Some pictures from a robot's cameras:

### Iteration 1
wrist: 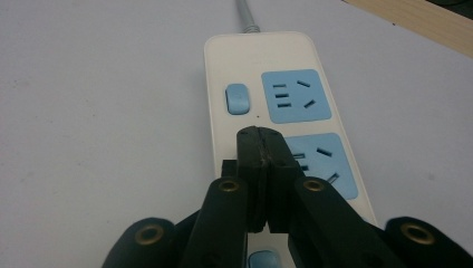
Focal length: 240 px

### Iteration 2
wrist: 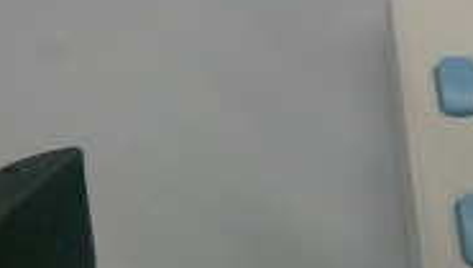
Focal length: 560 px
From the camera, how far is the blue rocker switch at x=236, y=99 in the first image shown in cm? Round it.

13 cm

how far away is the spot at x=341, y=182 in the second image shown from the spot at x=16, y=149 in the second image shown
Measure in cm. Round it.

11 cm

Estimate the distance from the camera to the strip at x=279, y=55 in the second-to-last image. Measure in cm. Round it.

15 cm

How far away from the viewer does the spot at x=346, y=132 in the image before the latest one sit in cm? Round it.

16 cm

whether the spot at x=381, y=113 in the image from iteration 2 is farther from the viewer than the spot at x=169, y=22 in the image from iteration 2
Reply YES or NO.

NO

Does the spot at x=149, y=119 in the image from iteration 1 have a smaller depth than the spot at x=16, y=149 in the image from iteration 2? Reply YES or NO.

YES

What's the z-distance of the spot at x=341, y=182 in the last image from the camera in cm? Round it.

17 cm

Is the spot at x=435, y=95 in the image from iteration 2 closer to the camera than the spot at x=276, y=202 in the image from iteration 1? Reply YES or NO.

NO

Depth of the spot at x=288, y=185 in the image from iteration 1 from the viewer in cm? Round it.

7 cm

